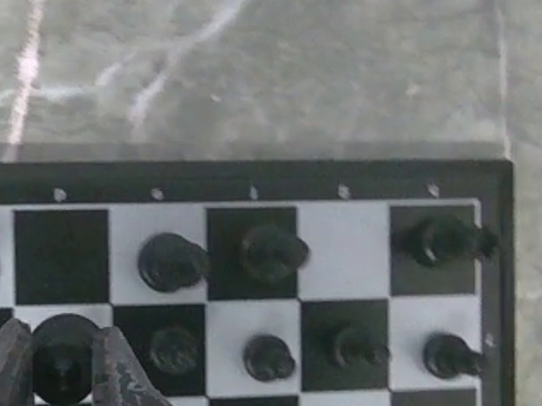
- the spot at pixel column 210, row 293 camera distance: 24.7 centimetres
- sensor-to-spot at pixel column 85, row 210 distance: 23.7 centimetres
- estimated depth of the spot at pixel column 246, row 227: 25.3 centimetres
